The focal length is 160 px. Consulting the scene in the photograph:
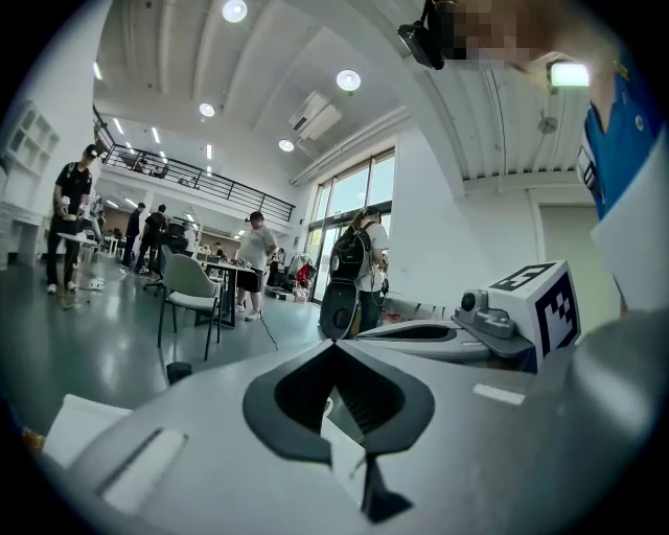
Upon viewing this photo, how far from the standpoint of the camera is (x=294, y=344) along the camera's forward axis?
5.578 ft

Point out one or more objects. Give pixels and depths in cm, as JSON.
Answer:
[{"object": "chair", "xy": [188, 288], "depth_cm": 88.1}]

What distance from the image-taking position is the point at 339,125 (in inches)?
153.92

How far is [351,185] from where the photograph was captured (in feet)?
14.793

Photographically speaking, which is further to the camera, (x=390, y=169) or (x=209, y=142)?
(x=209, y=142)

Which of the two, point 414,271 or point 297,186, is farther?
point 297,186

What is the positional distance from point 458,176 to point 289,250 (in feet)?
17.914

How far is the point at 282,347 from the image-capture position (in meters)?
1.562

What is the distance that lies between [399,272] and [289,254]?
430.1cm

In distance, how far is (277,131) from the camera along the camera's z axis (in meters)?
4.469

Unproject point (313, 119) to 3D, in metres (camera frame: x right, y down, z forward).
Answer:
(-0.564, -4.020, 3.506)

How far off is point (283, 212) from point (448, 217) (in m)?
5.642

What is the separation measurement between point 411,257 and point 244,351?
2.639 m

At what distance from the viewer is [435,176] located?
2307 mm

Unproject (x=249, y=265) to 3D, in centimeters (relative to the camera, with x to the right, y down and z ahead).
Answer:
(-112.4, 4.7, 196.6)

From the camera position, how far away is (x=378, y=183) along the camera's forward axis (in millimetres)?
3722

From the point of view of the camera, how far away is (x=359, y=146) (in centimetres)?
402.4
